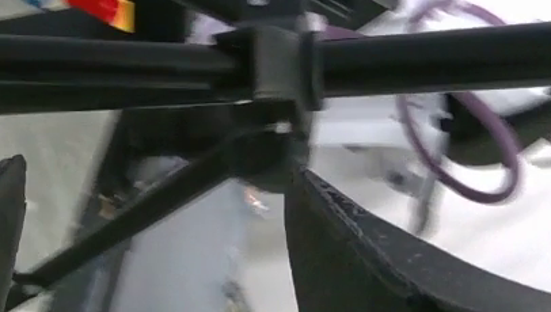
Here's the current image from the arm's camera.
Prompt: How far are the spot at (300, 191) and the spot at (232, 219) from each other, in metres? Reply in plain English.
Response: The segment joining the spot at (300, 191) and the spot at (232, 219) has a length of 0.993 metres.

Prompt: What's the z-distance of the spot at (159, 59) from the camera, in metres? Reply in plain English.
Response: Along the camera's viewing axis, the spot at (159, 59) is 0.159 metres out.

Prompt: Which is nearer to us in this shot, the spot at (156, 299) or the spot at (300, 191)? Reply in plain English.
Response: When the spot at (156, 299) and the spot at (300, 191) are compared by distance to the camera, the closer is the spot at (300, 191).

Prompt: Depth reading at the spot at (221, 69), in metres? Reply in plain English.
Response: The spot at (221, 69) is at a depth of 0.168 metres.

Prompt: How far is the spot at (536, 67) from me, looking through this camera, in metres? Reply in plain English.
Response: The depth of the spot at (536, 67) is 0.169 metres.

Prompt: Which object lies further away from the lens, the spot at (318, 280) or the spot at (232, 219)? Reply in plain English.
Response: Of the spot at (318, 280) and the spot at (232, 219), the more remote from the camera is the spot at (232, 219).

